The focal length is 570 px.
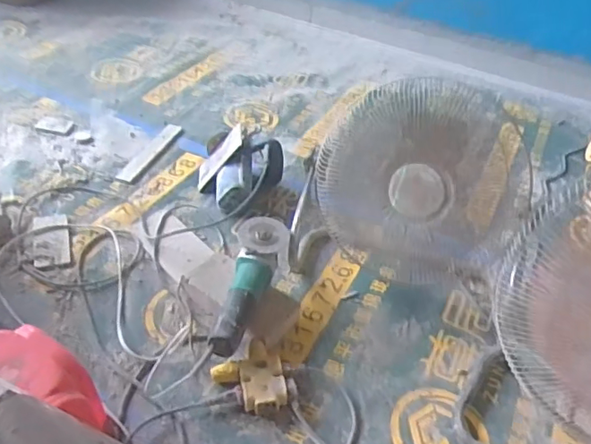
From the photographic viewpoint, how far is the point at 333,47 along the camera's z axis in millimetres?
2012

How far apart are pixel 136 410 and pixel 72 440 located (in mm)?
464

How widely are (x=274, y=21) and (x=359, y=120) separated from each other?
76.2 cm

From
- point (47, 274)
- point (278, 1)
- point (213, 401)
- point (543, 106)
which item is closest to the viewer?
point (213, 401)

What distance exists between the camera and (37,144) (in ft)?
4.83

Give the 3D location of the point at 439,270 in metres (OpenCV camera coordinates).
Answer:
(0.301, 0.102, 1.192)

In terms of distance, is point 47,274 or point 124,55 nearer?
point 47,274

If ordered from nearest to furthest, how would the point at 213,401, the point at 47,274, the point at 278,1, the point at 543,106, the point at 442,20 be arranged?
1. the point at 213,401
2. the point at 47,274
3. the point at 543,106
4. the point at 442,20
5. the point at 278,1

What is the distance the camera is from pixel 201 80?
5.957 ft

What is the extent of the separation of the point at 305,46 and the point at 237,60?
0.852 feet

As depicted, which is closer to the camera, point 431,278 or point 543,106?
point 431,278

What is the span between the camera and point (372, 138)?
5.500 feet

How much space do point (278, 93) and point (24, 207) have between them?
831 mm

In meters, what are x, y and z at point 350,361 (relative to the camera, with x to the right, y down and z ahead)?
(0.100, 0.253, 1.035)

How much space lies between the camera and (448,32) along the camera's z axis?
79.83 inches

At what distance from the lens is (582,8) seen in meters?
1.85

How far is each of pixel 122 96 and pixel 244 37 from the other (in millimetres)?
604

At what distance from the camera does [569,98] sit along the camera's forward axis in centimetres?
182.8

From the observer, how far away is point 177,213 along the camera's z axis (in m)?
1.30

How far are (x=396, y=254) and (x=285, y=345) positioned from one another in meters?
0.31

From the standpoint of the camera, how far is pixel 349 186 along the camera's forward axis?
1.63m

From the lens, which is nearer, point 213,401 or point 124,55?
point 213,401

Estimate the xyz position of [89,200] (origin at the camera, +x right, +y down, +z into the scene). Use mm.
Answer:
(-473, -48, 1308)
